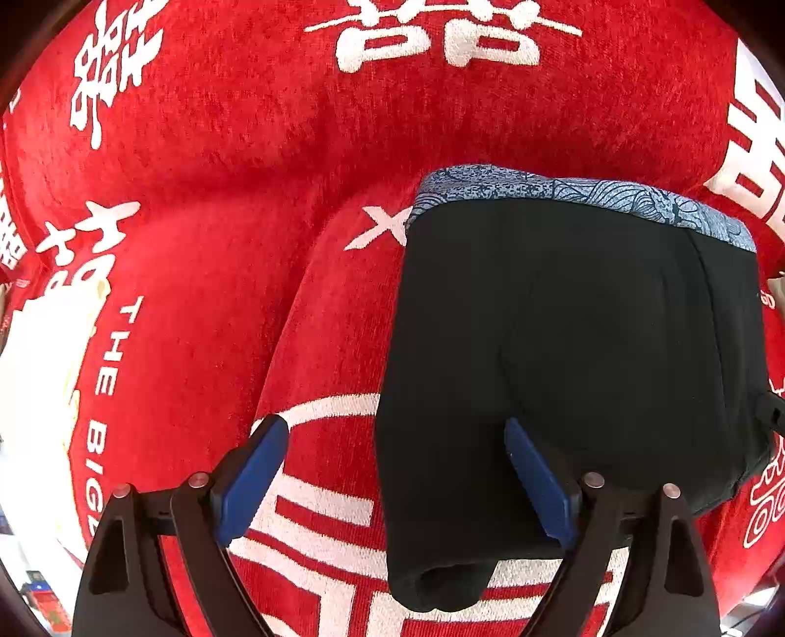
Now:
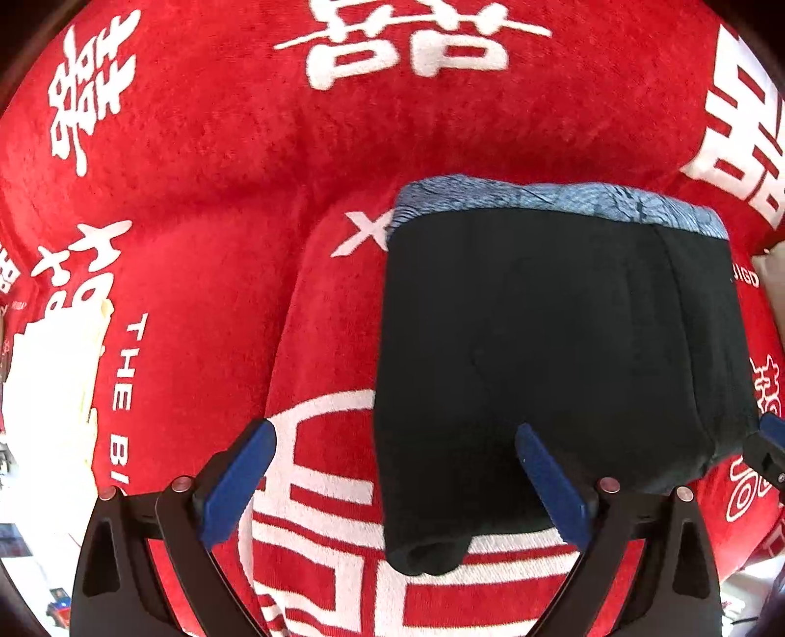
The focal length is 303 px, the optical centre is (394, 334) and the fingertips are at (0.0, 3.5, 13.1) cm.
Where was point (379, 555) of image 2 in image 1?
[375, 586]
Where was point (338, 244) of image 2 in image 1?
[353, 237]
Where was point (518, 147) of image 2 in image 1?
[546, 148]
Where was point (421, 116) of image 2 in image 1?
[450, 107]
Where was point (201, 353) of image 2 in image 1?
[193, 341]
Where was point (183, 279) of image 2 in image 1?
[183, 264]
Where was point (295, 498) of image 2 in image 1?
[281, 511]
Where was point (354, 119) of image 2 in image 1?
[380, 105]
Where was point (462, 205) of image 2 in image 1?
[492, 193]
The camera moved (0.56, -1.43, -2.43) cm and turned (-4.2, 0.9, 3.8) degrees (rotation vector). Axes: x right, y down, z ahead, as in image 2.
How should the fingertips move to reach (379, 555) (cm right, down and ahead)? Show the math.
Match in image 1: (375, 586)
Lens distortion: too large to triangulate
Depth by eye ≈ 15.5 cm
Right of the camera ≈ -1.0 cm
Down from the camera ≈ 14.2 cm
Offset = (right, down, depth) − fingertips = (-1.0, 14.2, 15.5) − (0.0, 3.5, 13.1) = (-1.0, 10.7, 2.4) cm
Would closing now pinch that exact spot? no
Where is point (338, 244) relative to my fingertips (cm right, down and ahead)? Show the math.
Match in image 1: (353, 237)
Lens distortion: small
Corrected for the turn = (353, 237) rotated by (4.2, -0.9, -3.8) degrees = (340, 215)
Shift in y = 215 − 244 = -29 px
Pixels from centre = 215 − 334 = -119 px
Depth = (focal length × move down − pixels from centre × move ahead) / shift = (303 × (-1.43) − (-119) × (-2.43)) / (-29) = (-433.29 − 289.17) / (-29) = -722.46 / (-29) = 24.9 cm
Right of the camera ≈ -4.8 cm
Down from the camera ≈ -7.7 cm
Offset = (right, down, depth) − fingertips = (-4.8, -7.7, 24.9) − (0.0, 3.5, 13.1) = (-4.8, -11.2, 11.8) cm
Would closing now pinch that exact spot? no
